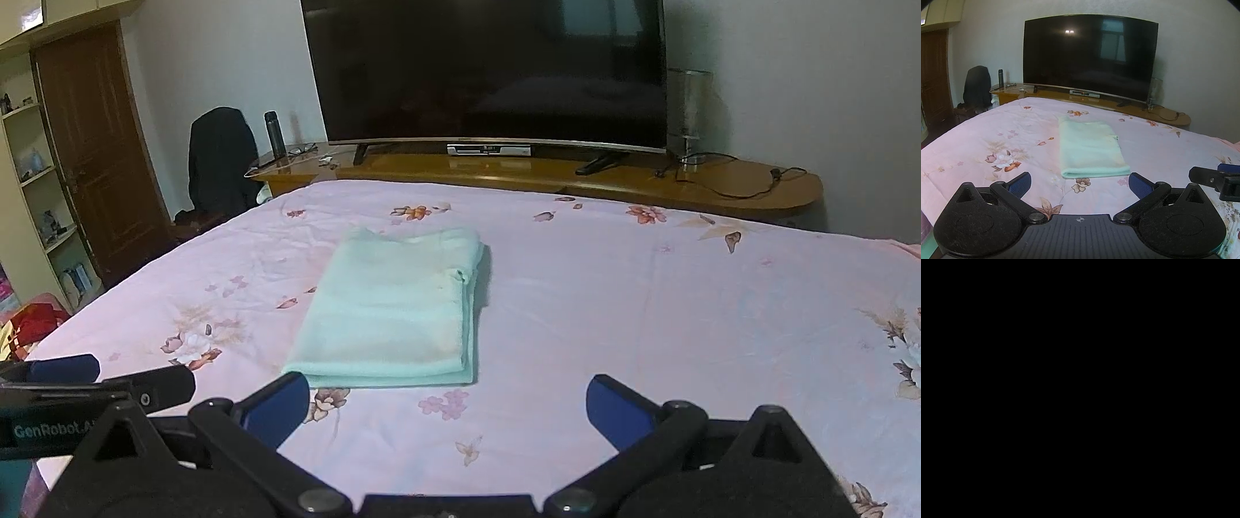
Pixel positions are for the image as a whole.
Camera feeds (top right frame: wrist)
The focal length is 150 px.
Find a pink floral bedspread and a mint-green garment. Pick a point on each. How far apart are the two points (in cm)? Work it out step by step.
Pink floral bedspread: pixel (1000, 139), depth ≈ 45.0 cm
Mint-green garment: pixel (1090, 149), depth ≈ 41.8 cm
Gap in the image plane ≈ 29.5 cm
Depth gap = 45.0 − 41.8 = 3.2 cm
Total distance = √(gap in the image plane² + depth gap²) = √(29.5² + 3.2²) = 29.7 cm
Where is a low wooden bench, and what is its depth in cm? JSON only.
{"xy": [1150, 113], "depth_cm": 104.9}
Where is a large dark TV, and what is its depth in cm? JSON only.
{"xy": [1090, 57], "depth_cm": 106.5}
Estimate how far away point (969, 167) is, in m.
0.319
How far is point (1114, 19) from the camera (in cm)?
84.5
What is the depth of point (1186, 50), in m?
0.932
